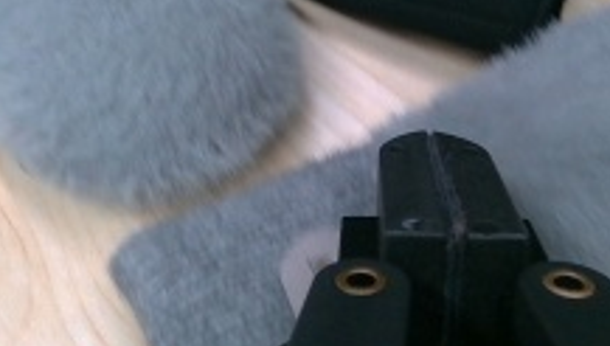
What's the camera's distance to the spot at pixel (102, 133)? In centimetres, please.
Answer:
It's 13.8cm away.
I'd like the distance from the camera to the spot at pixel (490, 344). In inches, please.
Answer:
Close to 3.0in.
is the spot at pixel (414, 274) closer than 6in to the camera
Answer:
yes
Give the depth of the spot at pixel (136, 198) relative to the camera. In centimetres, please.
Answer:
Roughly 14.4cm.
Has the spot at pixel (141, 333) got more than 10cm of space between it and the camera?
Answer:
yes
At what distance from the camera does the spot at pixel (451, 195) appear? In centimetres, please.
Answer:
The depth is 8.3cm.
